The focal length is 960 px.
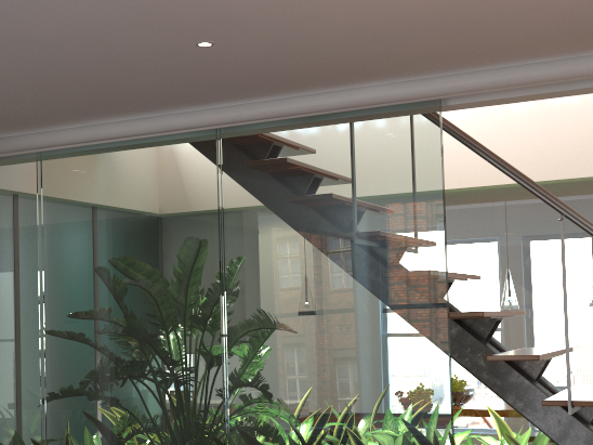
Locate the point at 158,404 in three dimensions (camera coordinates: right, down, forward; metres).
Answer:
(-0.56, 0.74, 3.89)

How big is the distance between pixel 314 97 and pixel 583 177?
250 centimetres

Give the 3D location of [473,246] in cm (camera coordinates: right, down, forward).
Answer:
(109, 15, 591)

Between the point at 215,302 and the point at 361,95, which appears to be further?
the point at 215,302

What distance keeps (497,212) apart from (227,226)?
2536 mm

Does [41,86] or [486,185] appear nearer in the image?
[41,86]

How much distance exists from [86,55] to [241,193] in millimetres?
986

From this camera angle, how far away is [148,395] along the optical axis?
12.8 feet

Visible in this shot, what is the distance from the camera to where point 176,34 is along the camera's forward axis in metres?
2.82

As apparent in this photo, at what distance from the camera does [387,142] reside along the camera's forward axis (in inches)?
140

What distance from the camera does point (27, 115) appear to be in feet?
12.5

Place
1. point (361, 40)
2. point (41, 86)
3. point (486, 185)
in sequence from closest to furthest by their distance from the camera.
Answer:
point (361, 40) → point (41, 86) → point (486, 185)

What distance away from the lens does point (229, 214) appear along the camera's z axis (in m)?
3.81

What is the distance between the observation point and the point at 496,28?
9.44 ft

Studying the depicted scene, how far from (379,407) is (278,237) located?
0.76 meters

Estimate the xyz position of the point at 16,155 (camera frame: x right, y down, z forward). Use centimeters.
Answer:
(-126, -30, 434)

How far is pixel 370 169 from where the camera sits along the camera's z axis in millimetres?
3578

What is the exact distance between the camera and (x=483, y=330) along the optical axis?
3932 millimetres

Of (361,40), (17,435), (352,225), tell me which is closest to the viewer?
(361,40)

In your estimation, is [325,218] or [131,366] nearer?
[325,218]

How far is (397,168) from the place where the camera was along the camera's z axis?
11.6 ft

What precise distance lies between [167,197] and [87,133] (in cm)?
44

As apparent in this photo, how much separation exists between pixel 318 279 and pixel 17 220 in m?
1.52
